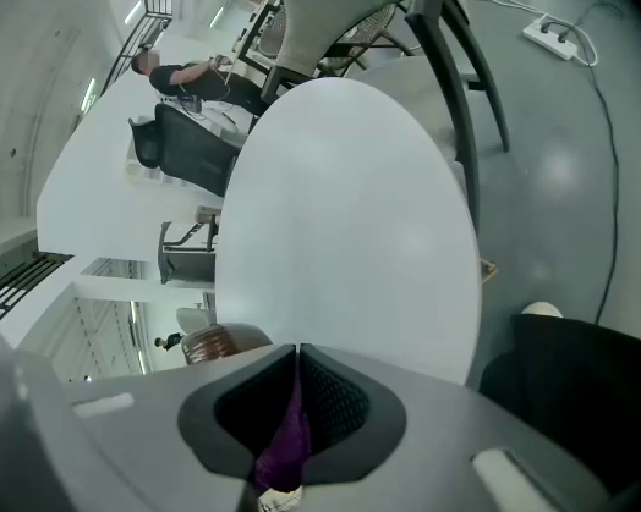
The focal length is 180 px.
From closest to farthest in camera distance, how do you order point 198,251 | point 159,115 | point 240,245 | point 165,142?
1. point 240,245
2. point 159,115
3. point 165,142
4. point 198,251

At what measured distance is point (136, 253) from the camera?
2158mm

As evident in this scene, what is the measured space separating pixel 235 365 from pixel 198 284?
2696mm

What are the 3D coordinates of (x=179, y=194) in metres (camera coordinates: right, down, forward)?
(-2.201, -0.979, 2.346)

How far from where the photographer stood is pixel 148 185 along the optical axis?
2020 millimetres

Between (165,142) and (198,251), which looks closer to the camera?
(165,142)

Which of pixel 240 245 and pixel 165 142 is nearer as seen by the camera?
pixel 240 245

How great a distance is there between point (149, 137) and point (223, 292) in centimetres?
95.7

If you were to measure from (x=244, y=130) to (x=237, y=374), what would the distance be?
3.646 metres

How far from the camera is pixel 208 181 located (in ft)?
3.019

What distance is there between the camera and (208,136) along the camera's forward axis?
64.9 cm

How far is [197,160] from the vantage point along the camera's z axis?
77.8 centimetres

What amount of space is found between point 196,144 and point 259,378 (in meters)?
1.015

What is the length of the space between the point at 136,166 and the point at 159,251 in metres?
1.694

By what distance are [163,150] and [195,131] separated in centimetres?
27.8

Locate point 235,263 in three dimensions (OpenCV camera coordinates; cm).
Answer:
(-15.0, 1.3, 30.6)

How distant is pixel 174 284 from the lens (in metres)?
2.016

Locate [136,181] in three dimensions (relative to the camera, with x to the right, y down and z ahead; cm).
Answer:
(-274.1, -115.1, 188.7)

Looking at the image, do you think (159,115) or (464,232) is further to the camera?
(159,115)

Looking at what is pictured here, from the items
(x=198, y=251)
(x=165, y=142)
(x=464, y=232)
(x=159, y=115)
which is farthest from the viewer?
(x=198, y=251)

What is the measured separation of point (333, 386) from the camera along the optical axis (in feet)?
0.250

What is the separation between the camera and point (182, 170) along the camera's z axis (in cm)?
83.1

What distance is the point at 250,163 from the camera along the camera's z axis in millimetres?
273
